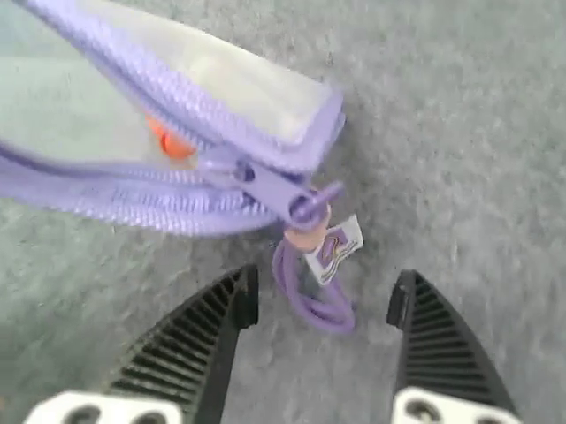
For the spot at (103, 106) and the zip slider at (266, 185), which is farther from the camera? spot at (103, 106)
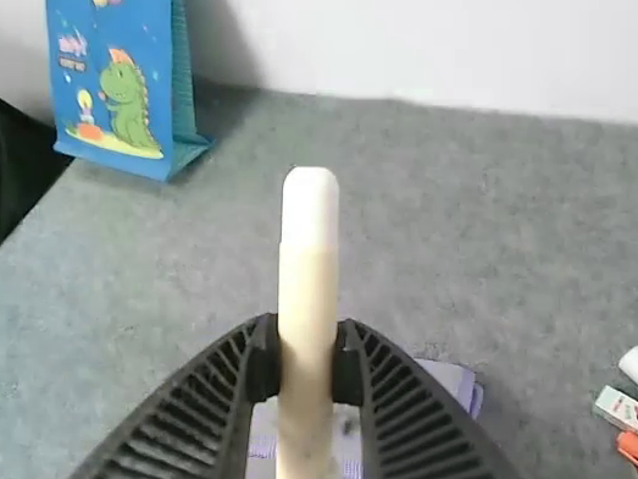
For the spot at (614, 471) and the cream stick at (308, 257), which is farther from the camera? spot at (614, 471)
